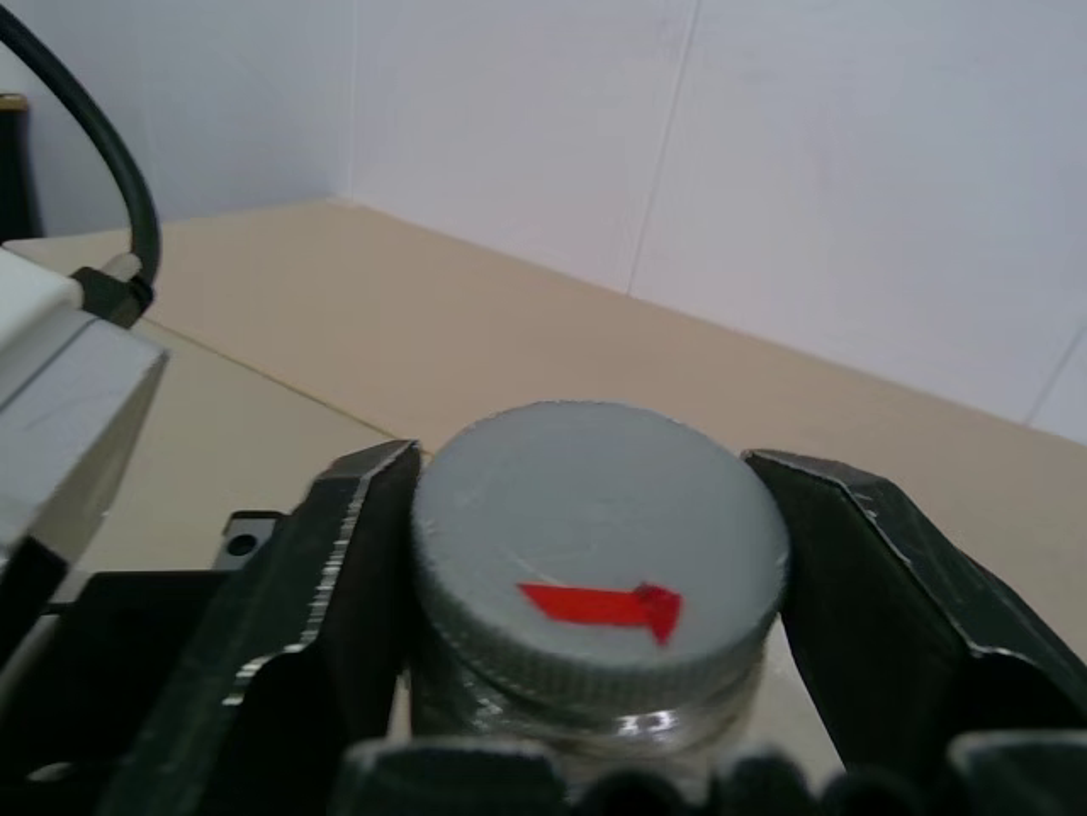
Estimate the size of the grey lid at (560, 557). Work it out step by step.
True size ≈ 4.2 cm
Endpoints: (415, 557), (787, 557)
Apparent size = 787 - 415 = 372 px
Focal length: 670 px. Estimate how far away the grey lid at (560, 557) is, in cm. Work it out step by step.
Depth = focal length × true size / apparent size = 670 × 4.2 / 372 = 7.6 cm
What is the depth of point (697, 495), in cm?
8.3
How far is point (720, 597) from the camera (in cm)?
7.0
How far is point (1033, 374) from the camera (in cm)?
62.2
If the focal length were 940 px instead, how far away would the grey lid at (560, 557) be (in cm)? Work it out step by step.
Depth = focal length × true size / apparent size = 940 × 4.2 / 372 = 10.6 cm
